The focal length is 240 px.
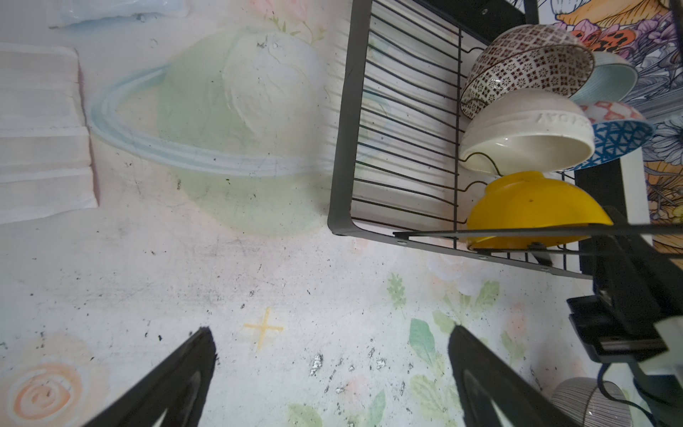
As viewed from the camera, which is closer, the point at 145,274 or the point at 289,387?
the point at 145,274

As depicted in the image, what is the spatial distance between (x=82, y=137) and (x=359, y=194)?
22.9 centimetres

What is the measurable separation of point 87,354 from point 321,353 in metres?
0.17

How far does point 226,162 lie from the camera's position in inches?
8.32

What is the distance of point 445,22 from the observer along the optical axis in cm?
31.4

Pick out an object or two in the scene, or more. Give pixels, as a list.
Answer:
- rack (342, 148)

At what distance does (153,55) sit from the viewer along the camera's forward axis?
0.20m

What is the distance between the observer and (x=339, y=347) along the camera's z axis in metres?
0.23

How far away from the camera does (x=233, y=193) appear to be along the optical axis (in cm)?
21.1

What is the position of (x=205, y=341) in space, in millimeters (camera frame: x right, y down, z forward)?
(-45, 45, 85)

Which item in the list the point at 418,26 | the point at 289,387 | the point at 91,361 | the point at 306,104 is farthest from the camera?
the point at 418,26

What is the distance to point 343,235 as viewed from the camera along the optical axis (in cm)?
24.3

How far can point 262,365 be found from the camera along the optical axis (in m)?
0.20

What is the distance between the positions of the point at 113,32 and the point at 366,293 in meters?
0.30

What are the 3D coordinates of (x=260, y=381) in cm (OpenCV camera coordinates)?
(-6.1, 13.8, 20.1)

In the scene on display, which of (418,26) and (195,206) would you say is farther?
(418,26)

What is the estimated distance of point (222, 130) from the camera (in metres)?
0.21

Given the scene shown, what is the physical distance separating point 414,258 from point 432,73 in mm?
221
